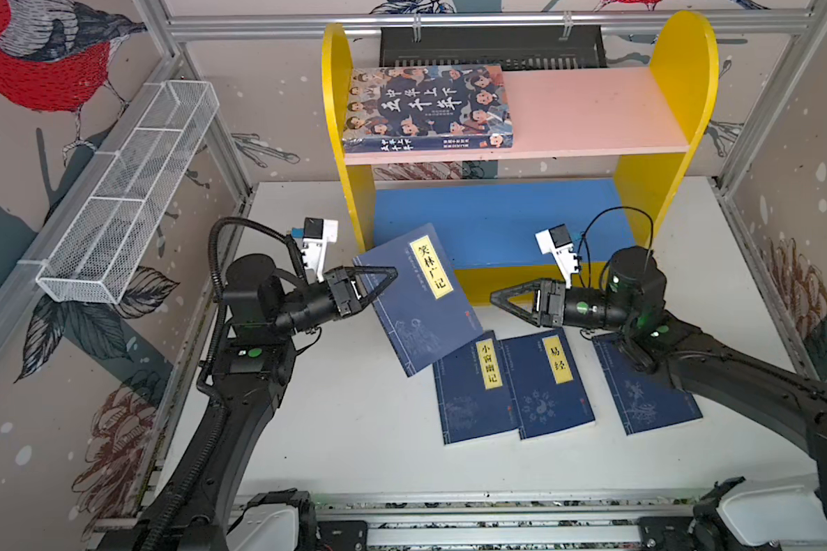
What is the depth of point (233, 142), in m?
1.17
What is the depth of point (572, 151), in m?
0.71
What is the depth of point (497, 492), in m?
0.81
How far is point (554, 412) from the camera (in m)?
0.86
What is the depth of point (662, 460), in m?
0.83
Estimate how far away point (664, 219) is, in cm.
84.7
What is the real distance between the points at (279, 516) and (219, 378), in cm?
19.4
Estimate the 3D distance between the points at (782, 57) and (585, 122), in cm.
54.3
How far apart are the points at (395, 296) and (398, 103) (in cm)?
28.0
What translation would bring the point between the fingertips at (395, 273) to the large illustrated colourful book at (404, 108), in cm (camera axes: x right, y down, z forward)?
1.5, -23.7, -0.8
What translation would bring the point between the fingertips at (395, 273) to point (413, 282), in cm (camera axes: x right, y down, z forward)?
2.7, 1.5, 0.8
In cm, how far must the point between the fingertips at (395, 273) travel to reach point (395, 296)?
3.5
